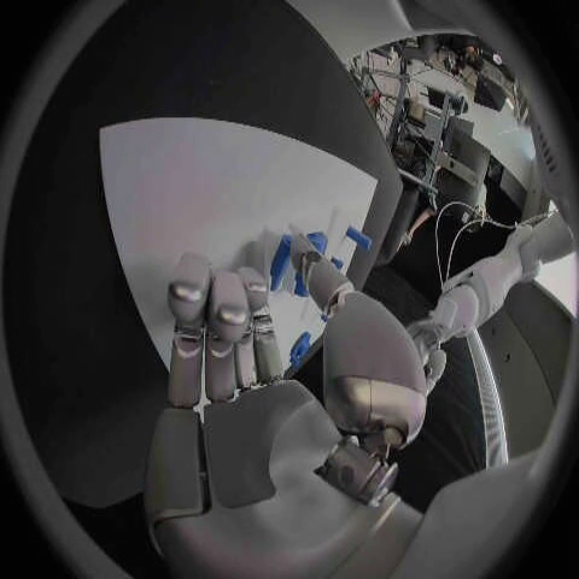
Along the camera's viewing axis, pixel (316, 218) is 18.2 cm out.
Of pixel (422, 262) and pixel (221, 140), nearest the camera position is pixel (221, 140).
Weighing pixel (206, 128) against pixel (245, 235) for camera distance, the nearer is pixel (206, 128).
